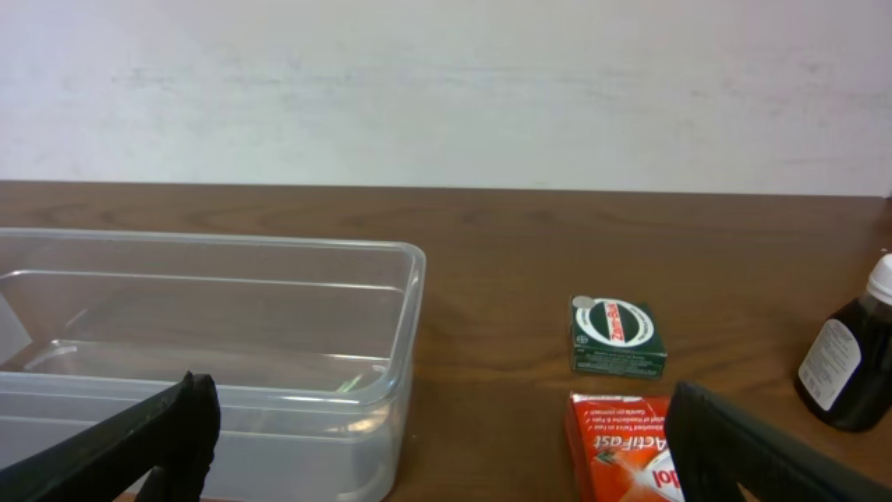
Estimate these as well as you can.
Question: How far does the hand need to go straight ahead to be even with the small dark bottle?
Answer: 145 millimeters

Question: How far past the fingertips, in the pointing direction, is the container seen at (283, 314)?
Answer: 203 millimeters

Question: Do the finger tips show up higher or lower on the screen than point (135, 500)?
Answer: Higher

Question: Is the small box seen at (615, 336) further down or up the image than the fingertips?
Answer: Up

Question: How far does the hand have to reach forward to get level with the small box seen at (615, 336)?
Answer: 195 millimeters

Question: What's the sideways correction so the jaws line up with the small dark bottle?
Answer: Right: 243 millimeters

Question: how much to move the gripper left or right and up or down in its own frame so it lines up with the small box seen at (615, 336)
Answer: Right: 122 millimeters; down: 118 millimeters

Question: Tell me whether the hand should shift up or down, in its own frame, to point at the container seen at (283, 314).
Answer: Down

